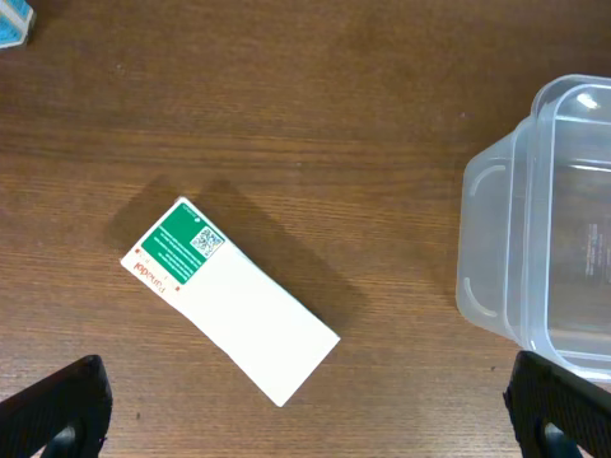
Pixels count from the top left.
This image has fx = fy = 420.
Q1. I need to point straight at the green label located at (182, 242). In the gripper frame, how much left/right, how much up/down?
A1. 72 mm left, 35 mm down

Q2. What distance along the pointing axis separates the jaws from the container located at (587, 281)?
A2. about 163 mm

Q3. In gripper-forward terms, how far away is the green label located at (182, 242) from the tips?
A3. about 132 mm

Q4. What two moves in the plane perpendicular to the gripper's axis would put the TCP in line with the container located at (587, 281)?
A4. 185 mm right, 81 mm down

